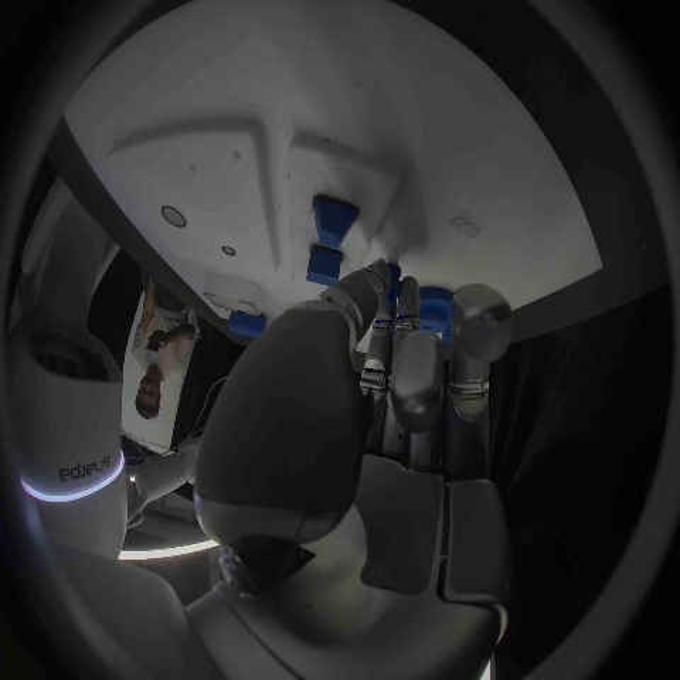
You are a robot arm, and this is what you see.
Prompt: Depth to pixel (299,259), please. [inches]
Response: 5.6 inches

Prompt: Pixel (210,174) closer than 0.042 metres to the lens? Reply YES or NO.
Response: NO

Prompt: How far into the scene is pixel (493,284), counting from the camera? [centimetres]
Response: 13.1 centimetres

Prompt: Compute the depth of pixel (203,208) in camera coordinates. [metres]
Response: 0.096 metres

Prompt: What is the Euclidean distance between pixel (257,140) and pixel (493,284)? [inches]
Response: 7.1 inches

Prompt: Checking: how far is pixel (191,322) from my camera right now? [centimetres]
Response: 116.2 centimetres

